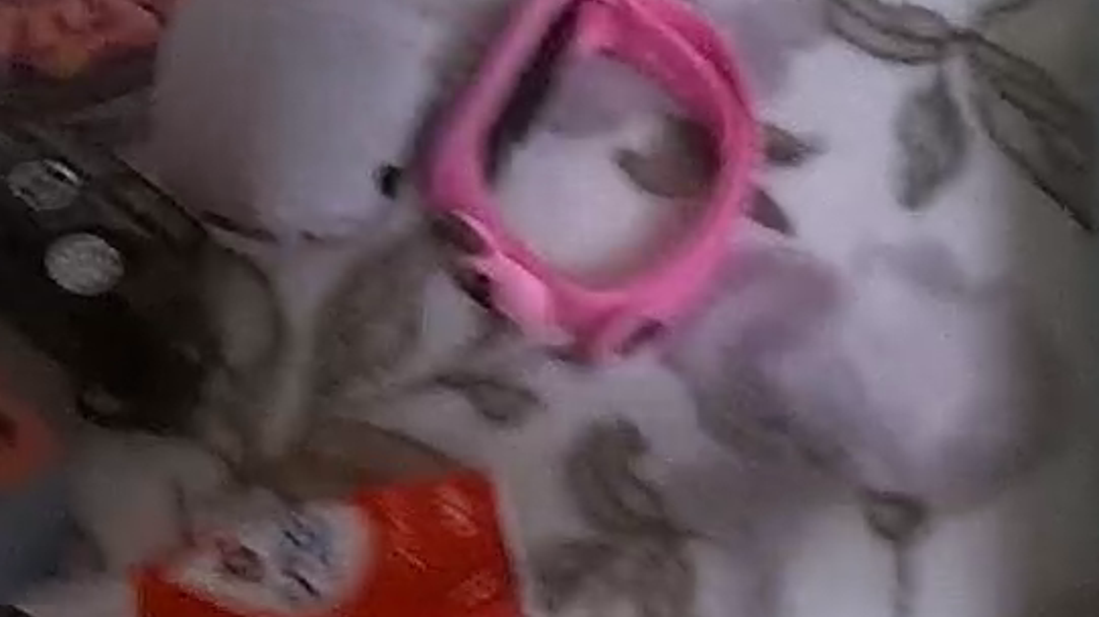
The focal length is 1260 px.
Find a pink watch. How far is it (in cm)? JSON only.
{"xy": [571, 15], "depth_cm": 21.0}
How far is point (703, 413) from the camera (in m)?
0.188
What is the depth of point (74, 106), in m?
0.202
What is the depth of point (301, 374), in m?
0.192
